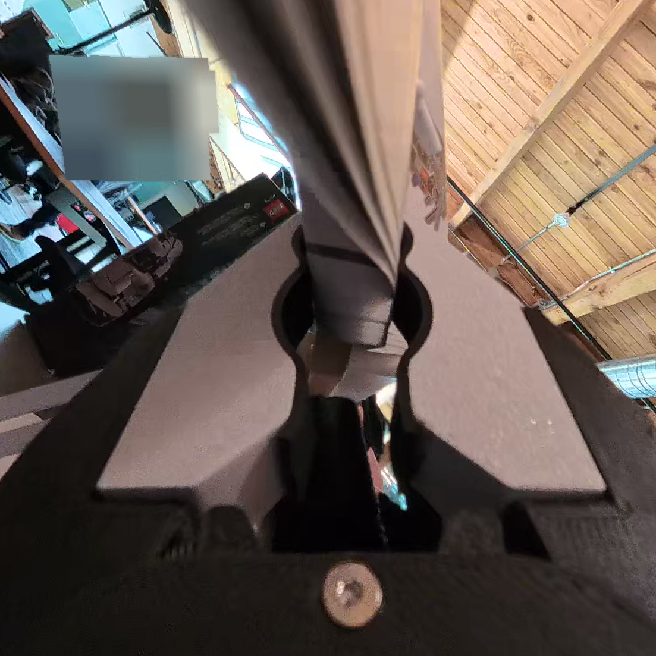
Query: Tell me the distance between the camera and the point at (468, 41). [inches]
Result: 126.0 inches
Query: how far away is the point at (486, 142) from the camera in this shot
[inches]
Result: 148.4 inches
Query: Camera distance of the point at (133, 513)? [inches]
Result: 2.6 inches
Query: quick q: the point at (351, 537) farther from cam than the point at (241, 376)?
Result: yep
